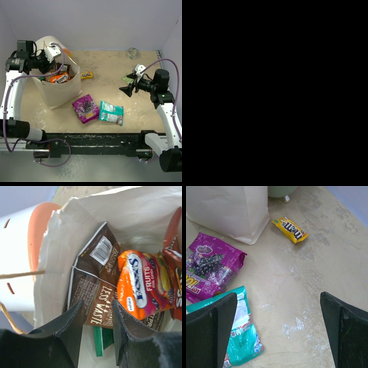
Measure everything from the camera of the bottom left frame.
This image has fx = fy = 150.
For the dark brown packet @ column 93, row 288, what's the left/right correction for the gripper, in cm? 1.2 cm left, approximately.
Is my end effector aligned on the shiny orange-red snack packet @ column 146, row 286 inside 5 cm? no
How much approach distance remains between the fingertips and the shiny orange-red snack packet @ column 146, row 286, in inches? Approximately 3.3 in.
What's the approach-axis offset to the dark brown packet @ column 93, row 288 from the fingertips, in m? 0.069 m from the fingertips.
